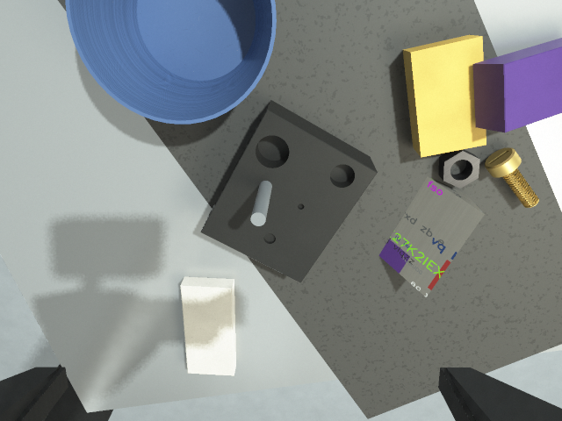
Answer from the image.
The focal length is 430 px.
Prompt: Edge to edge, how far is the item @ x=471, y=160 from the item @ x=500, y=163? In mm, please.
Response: about 5 millimetres

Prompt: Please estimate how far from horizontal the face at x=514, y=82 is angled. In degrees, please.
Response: about 22 deg

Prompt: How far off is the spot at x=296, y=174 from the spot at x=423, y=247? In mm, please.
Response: about 121 millimetres

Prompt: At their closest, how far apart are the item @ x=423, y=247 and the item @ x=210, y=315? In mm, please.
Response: about 128 millimetres

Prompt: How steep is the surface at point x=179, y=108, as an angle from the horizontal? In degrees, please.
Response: about 76 deg

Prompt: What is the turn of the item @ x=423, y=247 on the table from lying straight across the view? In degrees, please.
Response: about 66 deg

